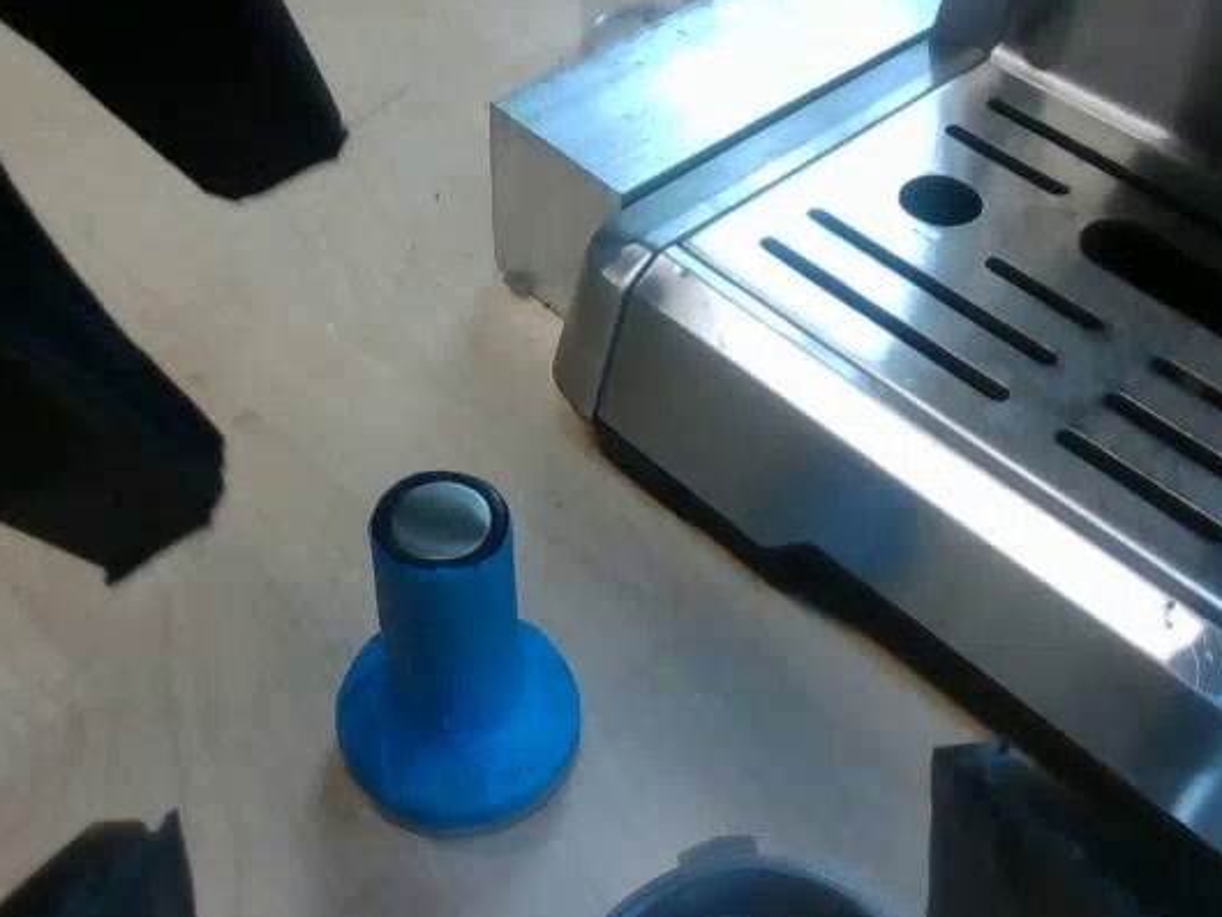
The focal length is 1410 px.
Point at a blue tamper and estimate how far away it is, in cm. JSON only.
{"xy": [456, 705], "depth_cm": 26.8}
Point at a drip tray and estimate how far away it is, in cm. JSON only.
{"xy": [943, 359], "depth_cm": 29.1}
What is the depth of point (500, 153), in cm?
36.5
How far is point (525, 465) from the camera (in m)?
0.35
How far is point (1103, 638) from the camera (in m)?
0.25
